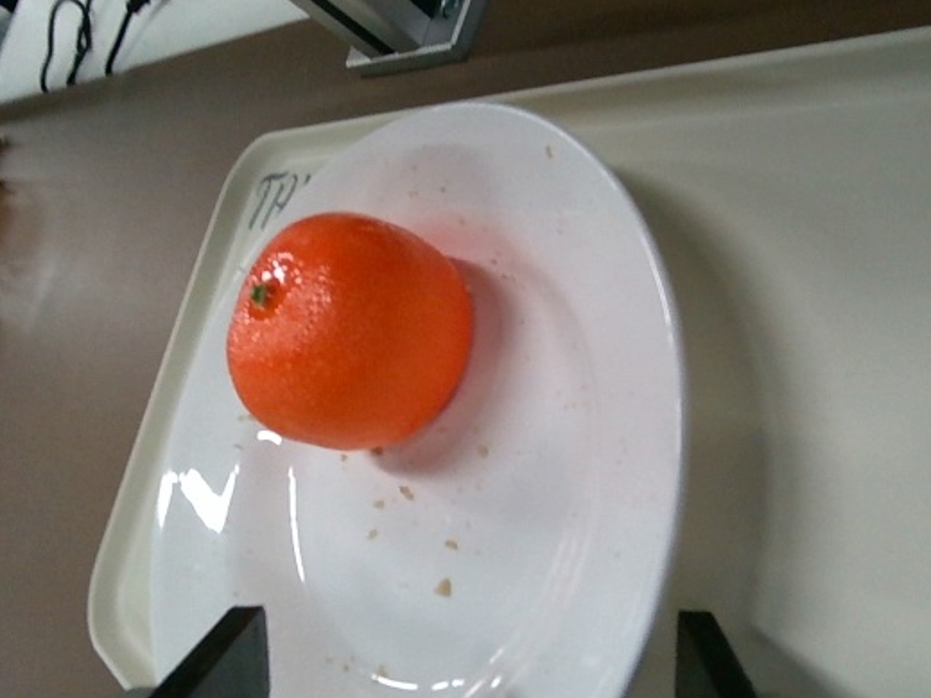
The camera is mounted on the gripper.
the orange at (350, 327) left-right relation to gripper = Left
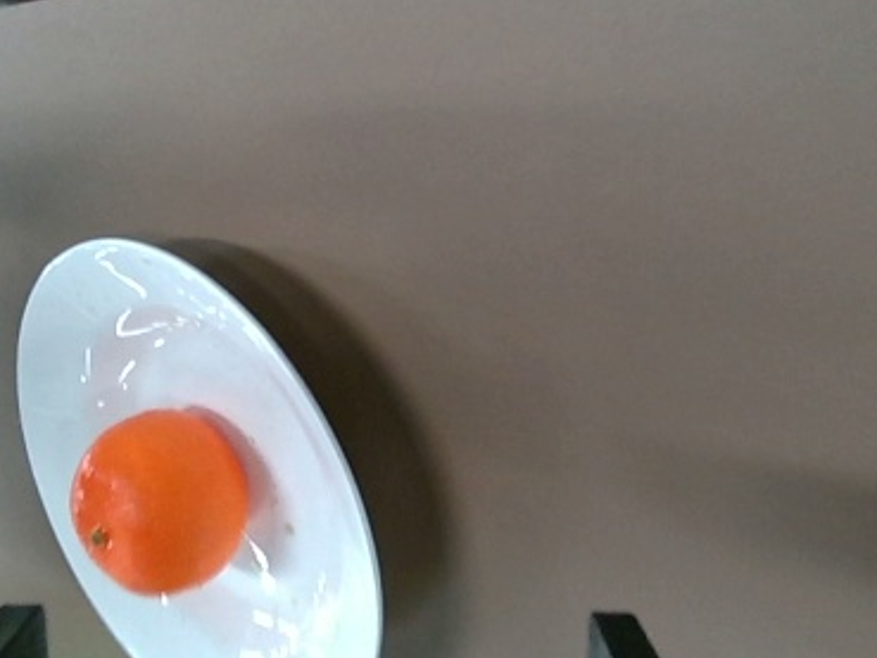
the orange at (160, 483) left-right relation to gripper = Left
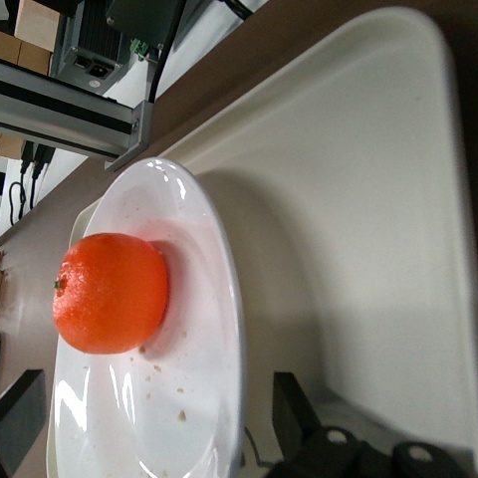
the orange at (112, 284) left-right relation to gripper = Left
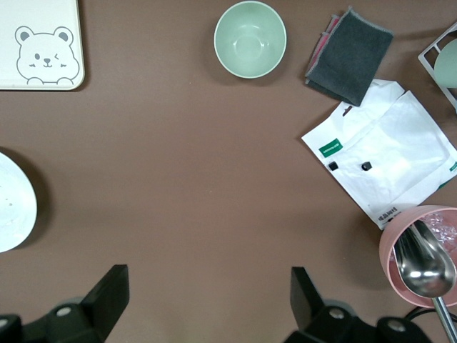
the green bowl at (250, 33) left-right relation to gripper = Right
